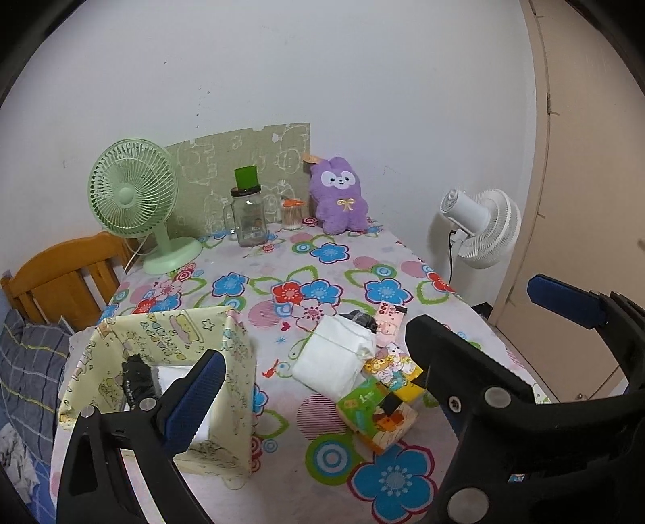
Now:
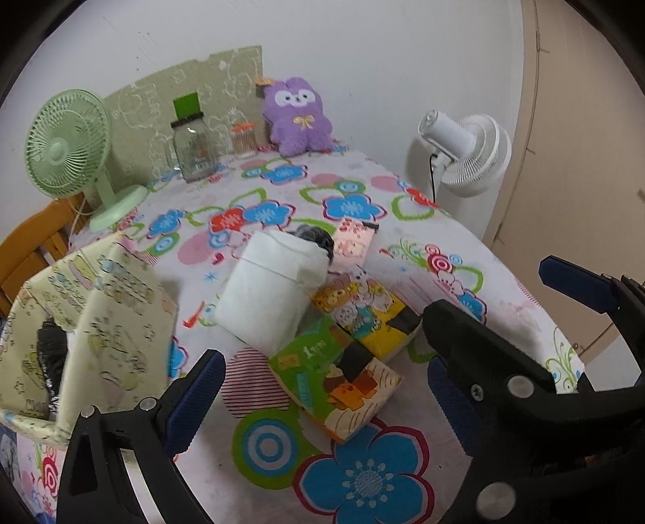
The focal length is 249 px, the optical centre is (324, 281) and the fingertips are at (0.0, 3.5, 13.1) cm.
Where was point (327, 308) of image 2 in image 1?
[373, 371]
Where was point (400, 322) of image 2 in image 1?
[419, 380]
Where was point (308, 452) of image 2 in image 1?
[358, 461]
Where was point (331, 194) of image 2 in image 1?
[370, 278]
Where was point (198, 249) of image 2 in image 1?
[265, 315]
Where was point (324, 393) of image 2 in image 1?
[372, 423]
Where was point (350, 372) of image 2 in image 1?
[388, 411]
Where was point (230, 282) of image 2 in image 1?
[306, 349]
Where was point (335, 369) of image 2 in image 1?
[379, 409]
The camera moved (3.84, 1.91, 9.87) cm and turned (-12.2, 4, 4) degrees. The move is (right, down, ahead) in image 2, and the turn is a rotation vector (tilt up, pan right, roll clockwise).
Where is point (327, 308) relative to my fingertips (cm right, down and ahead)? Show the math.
Same point in image 1: (373, 371)
Lens distortion: too large to triangulate
Depth by eye ~ 17.9 cm
Right of the camera = (x - centre x) * depth / focal length = (327 - 324) * 17.9 / 249 = 0.2 cm
Down from the camera = (y - centre y) * depth / focal length = (308 - 281) * 17.9 / 249 = 1.9 cm
From the fingertips = (right, down, depth) - fingertips = (0.2, 1.9, 17.9) - (0.0, 3.5, 13.1) = (0.2, -1.6, 4.8) cm
Between the fingers? no
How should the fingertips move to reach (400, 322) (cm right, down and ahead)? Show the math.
Same point in image 1: (419, 380)
Lens distortion: too large to triangulate
Depth by eye ~ 16.7 cm
Right of the camera ~ 5.3 cm
Down from the camera ~ 2.9 cm
From the fingertips = (right, down, depth) - fingertips = (5.3, 2.9, 16.7) - (0.0, 3.5, 13.1) = (5.3, -0.6, 3.6) cm
Between the fingers? no
